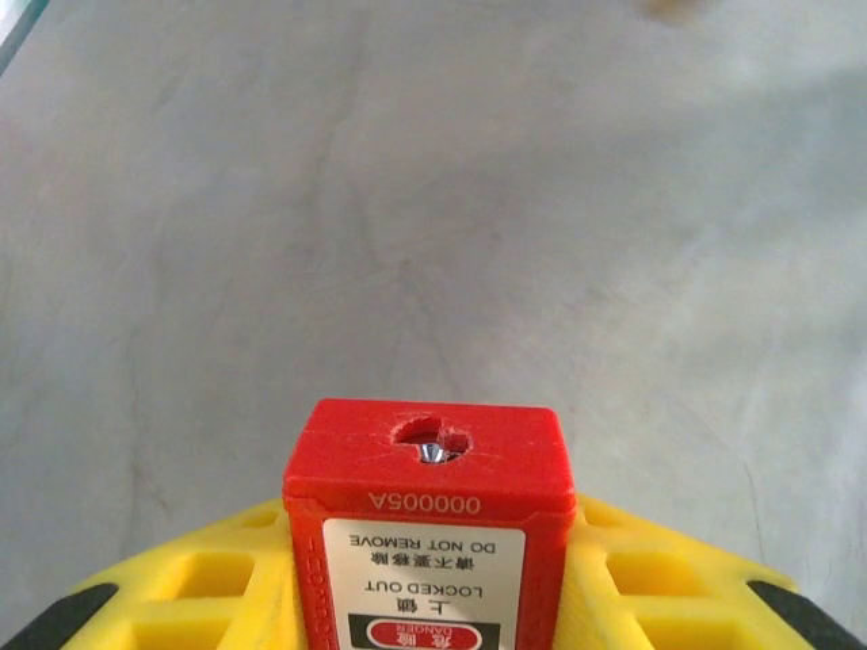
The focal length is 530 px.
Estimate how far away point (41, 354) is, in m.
0.356
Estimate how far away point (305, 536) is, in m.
0.070
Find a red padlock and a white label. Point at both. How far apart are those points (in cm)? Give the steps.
Red padlock: at (431, 511), depth ≈ 6.6 cm
White label: at (413, 585), depth ≈ 7.1 cm
Offset in the image plane ≈ 1.2 cm
Depth offset = 7.1 - 6.6 = 0.5 cm
Distance = sqrt(offset in the image plane^2 + depth offset^2) = sqrt(1.2^2 + 0.5^2) = 1.3 cm
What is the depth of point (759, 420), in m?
0.240
